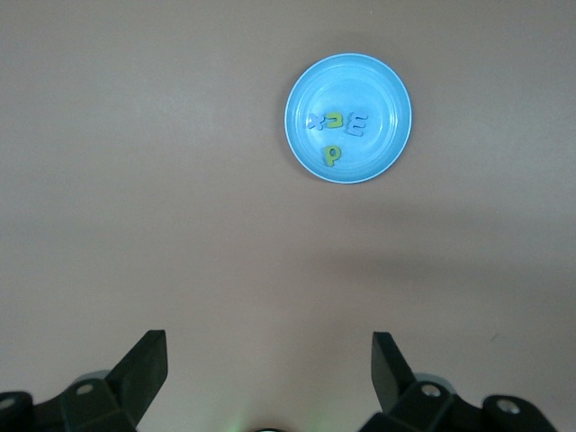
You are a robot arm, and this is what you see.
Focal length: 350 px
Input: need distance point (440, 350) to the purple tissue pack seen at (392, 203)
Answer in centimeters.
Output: Purple tissue pack not visible
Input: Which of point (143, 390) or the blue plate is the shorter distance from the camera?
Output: Point (143, 390)
